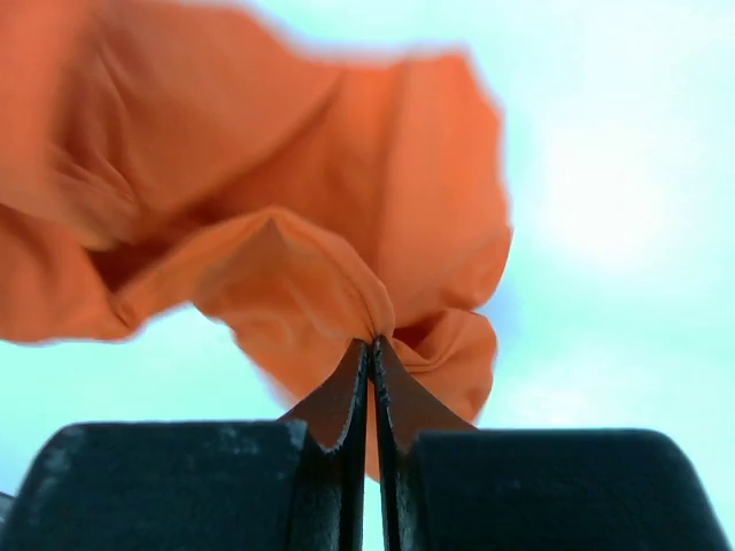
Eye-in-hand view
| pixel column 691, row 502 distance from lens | 1.2 inches |
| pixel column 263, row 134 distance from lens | 9.7 inches |
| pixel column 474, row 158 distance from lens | 10.2 inches |
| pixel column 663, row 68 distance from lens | 10.7 inches |
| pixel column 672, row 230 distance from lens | 11.0 inches |
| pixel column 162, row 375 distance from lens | 13.4 inches |
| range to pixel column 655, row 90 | 10.7 inches |
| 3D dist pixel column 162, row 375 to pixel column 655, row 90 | 15.3 inches |
